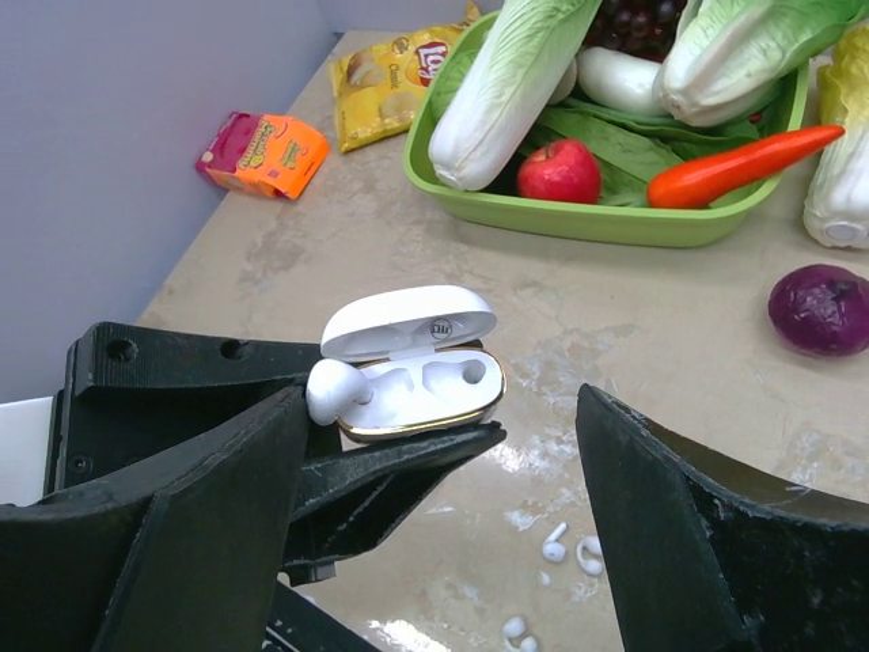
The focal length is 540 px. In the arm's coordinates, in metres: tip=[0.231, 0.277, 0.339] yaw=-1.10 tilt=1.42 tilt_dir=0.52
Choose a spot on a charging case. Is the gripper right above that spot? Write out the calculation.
Charging case: pixel (402, 338)
Going straight down, the gripper lands at: (456, 417)
Error right in the image: about -0.012 m
Error up in the image: about 0.021 m
Image right, in the arm's axes = (cos(yaw), sin(yaw)) = (cos(-1.10), sin(-1.10)) = (0.454, -0.891)
Image up, in the arm's axes = (-sin(yaw), cos(yaw)) = (0.891, 0.454)
Move = error right * image right + error up * image up = -0.012 * (0.454, -0.891) + 0.021 * (0.891, 0.454) = (0.013, 0.020) m
Target = tip + move = (0.231, 0.277) + (0.013, 0.020) = (0.244, 0.297) m
Distance to move = sqrt(0.013^2 + 0.020^2) = 0.024 m
Lined up (within 0.02 m)? 0.024 >= 0.02, so no
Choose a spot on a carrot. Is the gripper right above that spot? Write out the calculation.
Carrot: pixel (693, 184)
Going straight down, the gripper lands at: (456, 417)
Error right in the image: about 0.141 m
Error up in the image: about 0.270 m
Image right, in the arm's axes = (cos(yaw), sin(yaw)) = (cos(-1.10), sin(-1.10)) = (0.454, -0.891)
Image up, in the arm's axes = (-sin(yaw), cos(yaw)) = (0.891, 0.454)
Move = error right * image right + error up * image up = 0.141 * (0.454, -0.891) + 0.270 * (0.891, 0.454) = (0.305, -0.003) m
Target = tip + move = (0.231, 0.277) + (0.305, -0.003) = (0.536, 0.274) m
Distance to move = sqrt(0.305^2 + (-0.003)^2) = 0.305 m
Lined up (within 0.02 m)? 0.305 >= 0.02, so no
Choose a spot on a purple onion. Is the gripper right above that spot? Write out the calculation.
Purple onion: pixel (819, 304)
Going straight down, the gripper lands at: (456, 417)
Error right in the image: about 0.206 m
Error up in the image: about 0.159 m
Image right, in the arm's axes = (cos(yaw), sin(yaw)) = (cos(-1.10), sin(-1.10)) = (0.454, -0.891)
Image up, in the arm's axes = (-sin(yaw), cos(yaw)) = (0.891, 0.454)
Move = error right * image right + error up * image up = 0.206 * (0.454, -0.891) + 0.159 * (0.891, 0.454) = (0.235, -0.111) m
Target = tip + move = (0.231, 0.277) + (0.235, -0.111) = (0.466, 0.166) m
Distance to move = sqrt(0.235^2 + (-0.111)^2) = 0.260 m
Lined up (within 0.02 m)? 0.260 >= 0.02, so no
